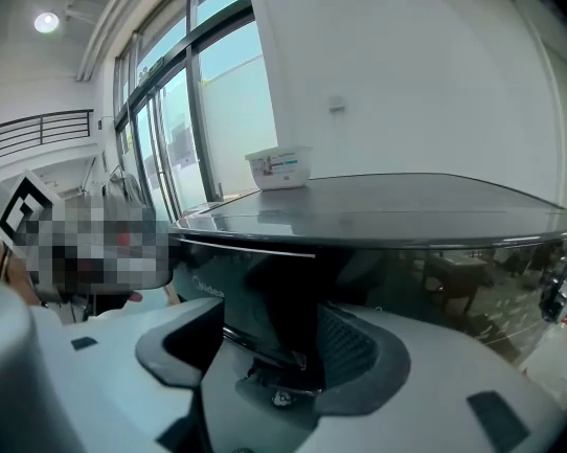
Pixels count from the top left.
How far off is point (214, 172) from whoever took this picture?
Roughly 1452 mm.
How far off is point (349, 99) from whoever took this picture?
Roughly 680 mm.
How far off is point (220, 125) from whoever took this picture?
Roughly 1249 mm.
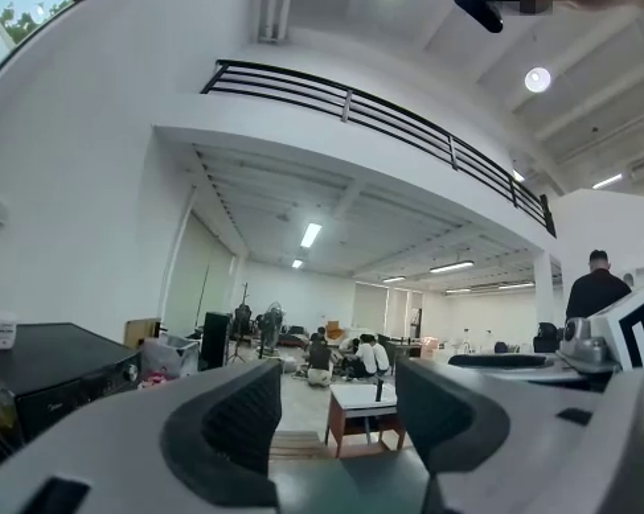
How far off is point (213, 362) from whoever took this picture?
Roughly 2915 mm.
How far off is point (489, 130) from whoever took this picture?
Roughly 2817 mm.
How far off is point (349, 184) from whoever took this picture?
Roughly 2228 mm.
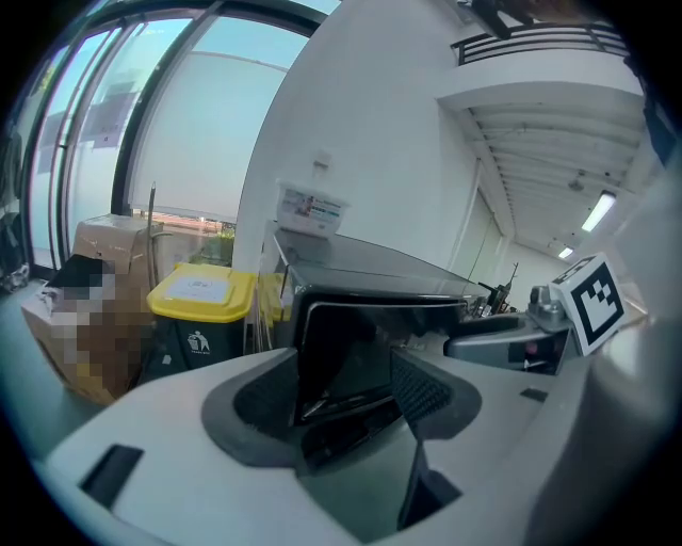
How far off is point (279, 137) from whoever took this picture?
Roughly 653 mm.
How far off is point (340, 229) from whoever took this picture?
Roughly 1021 mm.
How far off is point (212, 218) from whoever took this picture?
Roughly 812 mm.
